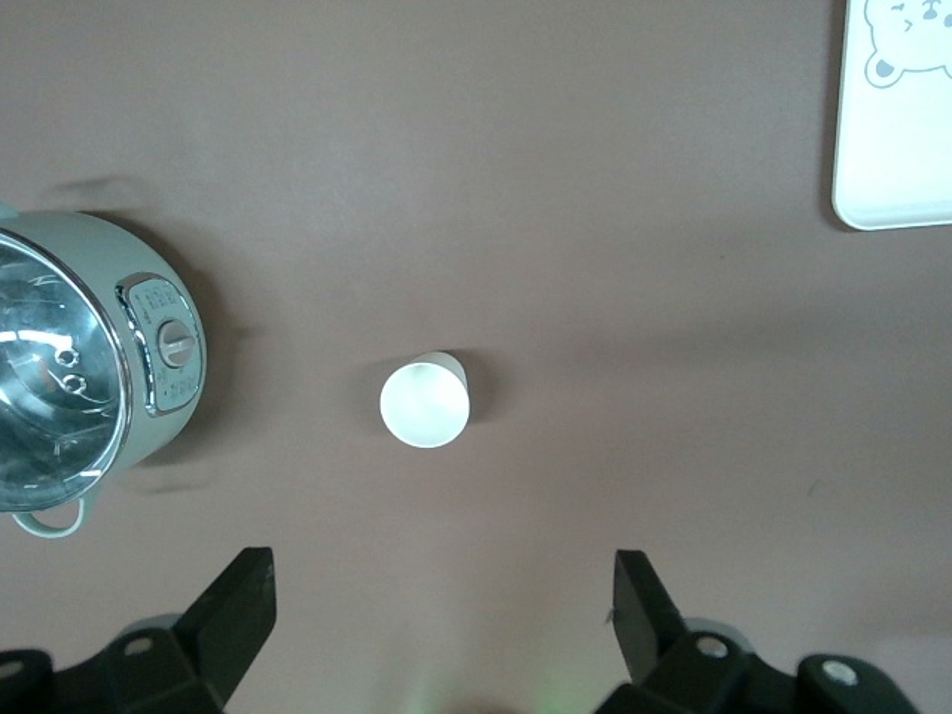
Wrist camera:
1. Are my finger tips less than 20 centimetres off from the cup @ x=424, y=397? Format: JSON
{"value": false}
